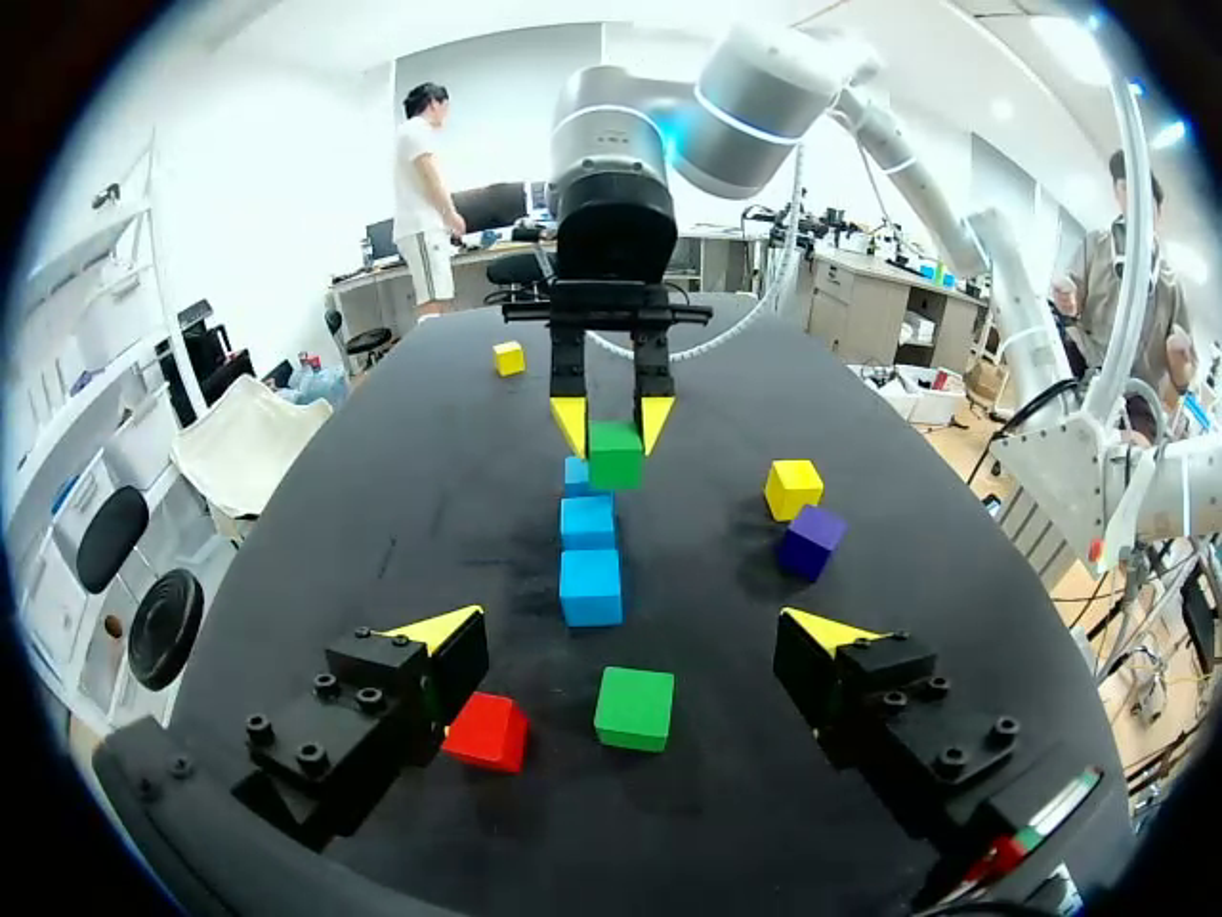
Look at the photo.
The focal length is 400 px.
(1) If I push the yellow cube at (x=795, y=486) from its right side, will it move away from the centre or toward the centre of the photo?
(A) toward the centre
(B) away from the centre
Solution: (A) toward the centre
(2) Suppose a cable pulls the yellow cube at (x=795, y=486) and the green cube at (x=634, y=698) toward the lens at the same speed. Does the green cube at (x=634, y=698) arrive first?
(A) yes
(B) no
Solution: (A) yes
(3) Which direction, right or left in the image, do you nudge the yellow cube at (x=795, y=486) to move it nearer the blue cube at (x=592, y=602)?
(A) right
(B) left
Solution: (B) left
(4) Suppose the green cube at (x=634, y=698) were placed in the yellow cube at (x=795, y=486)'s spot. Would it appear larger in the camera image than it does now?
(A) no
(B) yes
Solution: (A) no
